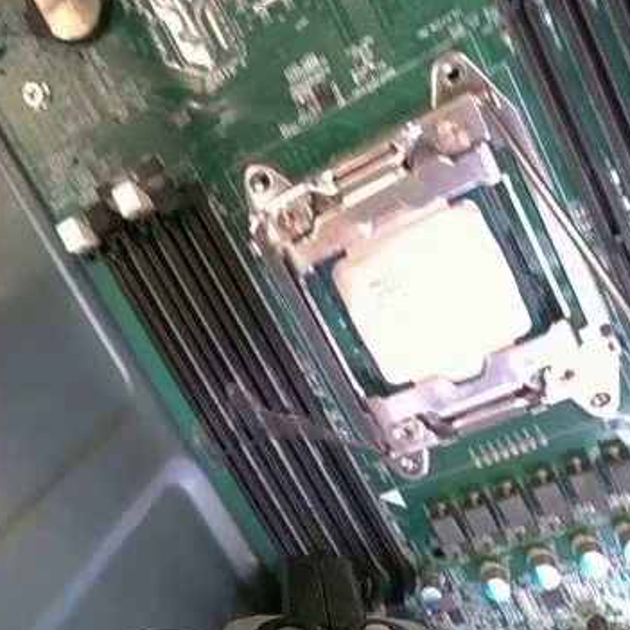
### Estimate depth: the cpu near (435, 293). Use mm. Roughly is fine.
approx. 185 mm

### What's the grasp width for the cpu near (435, 293) (mm)? Roughly is fine.
approx. 43 mm

